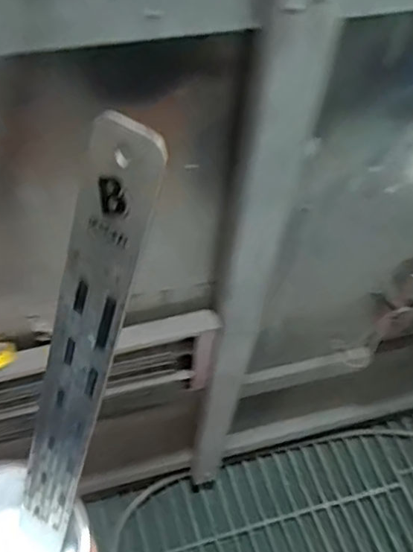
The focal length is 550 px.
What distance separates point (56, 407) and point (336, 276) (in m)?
0.691

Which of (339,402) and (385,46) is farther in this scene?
(339,402)

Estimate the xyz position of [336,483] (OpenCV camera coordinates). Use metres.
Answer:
(0.355, 0.566, 1.481)

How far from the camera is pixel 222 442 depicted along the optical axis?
132.7 cm

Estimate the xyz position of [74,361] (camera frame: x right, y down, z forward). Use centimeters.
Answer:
(-5.7, 3.7, 23.6)

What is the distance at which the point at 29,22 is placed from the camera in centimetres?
40.4

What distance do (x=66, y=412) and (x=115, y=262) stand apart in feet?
0.302

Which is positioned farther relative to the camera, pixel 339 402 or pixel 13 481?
pixel 339 402

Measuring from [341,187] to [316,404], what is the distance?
0.749 m

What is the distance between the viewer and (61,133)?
0.537 meters

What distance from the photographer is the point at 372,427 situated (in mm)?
1562

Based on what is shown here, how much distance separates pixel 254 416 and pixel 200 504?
0.310 m

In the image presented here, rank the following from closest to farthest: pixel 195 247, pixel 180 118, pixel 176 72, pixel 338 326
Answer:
pixel 176 72 < pixel 180 118 < pixel 195 247 < pixel 338 326

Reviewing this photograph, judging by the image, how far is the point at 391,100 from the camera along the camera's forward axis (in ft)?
2.054

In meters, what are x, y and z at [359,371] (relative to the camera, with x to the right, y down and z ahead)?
(0.343, 0.214, 1.227)

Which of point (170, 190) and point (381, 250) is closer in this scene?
point (170, 190)

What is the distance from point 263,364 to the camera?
1.091 metres

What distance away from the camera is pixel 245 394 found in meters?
1.181

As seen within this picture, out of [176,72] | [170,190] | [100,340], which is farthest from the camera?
[170,190]

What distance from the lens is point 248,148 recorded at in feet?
1.796

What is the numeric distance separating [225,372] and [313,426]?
603mm

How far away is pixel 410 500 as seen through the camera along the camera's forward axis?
4.805ft

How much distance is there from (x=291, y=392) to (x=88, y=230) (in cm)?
109.4
